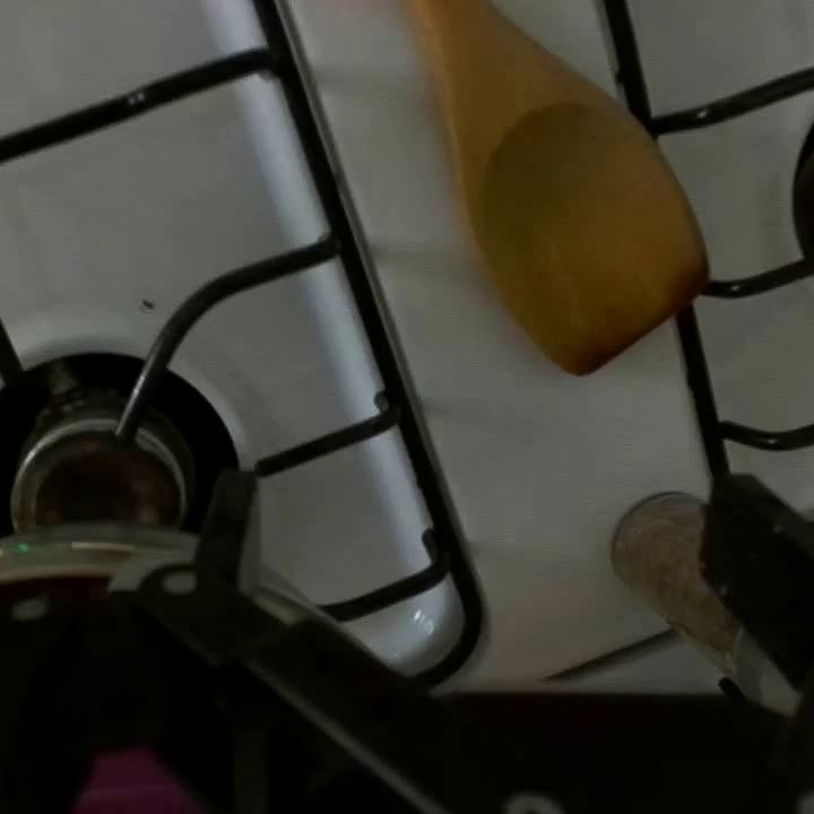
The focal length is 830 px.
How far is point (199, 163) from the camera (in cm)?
28.1
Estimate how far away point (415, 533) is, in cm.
31.8
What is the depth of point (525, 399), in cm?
29.6
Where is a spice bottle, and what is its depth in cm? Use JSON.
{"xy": [661, 565], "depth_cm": 28.2}
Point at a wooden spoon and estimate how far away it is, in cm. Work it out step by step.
Location: (577, 227)
Endpoints: (461, 205), (634, 116)
Span in the image = sqrt((634 - 461)^2 + (205 - 116)^2) = 195 px
Physical span: about 6.2 cm
Distance = focal length * physical span / span in the image = 830 * 6.2 / 195 = 26.4 cm
